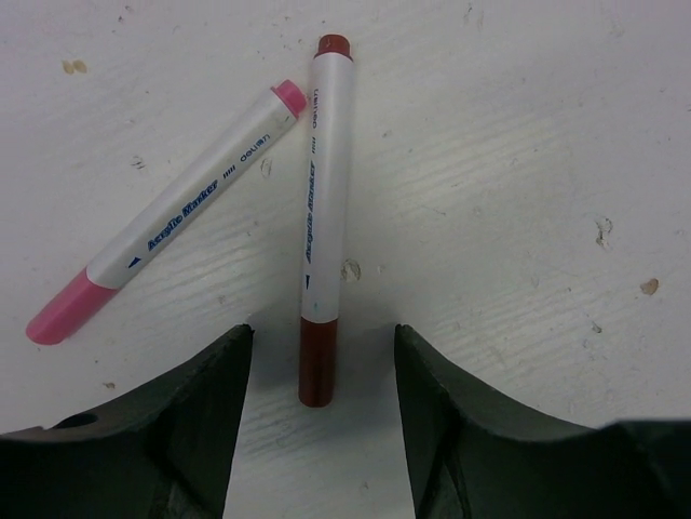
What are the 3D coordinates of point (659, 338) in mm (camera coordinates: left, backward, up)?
(-112, -152, -28)

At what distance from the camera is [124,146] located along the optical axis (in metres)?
0.143

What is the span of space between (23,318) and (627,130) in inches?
8.77

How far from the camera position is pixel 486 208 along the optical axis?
0.145 meters

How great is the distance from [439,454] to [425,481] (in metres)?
0.018

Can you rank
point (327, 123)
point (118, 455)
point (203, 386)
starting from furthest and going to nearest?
point (327, 123)
point (203, 386)
point (118, 455)

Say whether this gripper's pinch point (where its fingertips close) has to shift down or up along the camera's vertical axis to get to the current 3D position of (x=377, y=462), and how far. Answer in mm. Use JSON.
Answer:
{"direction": "down", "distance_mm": 50}

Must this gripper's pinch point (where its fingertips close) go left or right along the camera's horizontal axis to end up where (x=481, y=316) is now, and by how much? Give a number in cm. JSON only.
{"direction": "right", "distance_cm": 5.4}

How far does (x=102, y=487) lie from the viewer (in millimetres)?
55

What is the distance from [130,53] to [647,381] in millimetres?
216

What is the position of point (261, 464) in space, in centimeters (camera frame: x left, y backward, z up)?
(3.4, -15.6, -7.5)

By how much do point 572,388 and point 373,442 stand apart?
0.076m

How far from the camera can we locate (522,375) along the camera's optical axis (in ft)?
0.501

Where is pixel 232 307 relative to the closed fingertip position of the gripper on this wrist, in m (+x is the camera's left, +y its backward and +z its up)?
(0.034, -0.001, 0.009)

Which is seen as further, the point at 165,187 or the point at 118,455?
the point at 165,187

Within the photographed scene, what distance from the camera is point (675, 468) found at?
0.107ft

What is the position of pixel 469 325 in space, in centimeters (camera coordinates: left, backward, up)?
(-4.2, -15.0, -2.3)

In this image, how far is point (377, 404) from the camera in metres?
0.154

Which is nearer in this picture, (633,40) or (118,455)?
(118,455)

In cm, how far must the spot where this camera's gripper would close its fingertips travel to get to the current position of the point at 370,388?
2.6

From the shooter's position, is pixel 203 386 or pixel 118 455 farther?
pixel 203 386

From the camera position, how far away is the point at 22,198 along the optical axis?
5.68 inches

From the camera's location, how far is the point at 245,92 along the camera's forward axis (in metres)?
0.141

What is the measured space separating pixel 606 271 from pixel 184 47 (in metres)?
0.165

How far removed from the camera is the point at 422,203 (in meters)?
0.145

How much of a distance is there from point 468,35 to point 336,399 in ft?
0.439

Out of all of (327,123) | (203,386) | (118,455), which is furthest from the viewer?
(327,123)
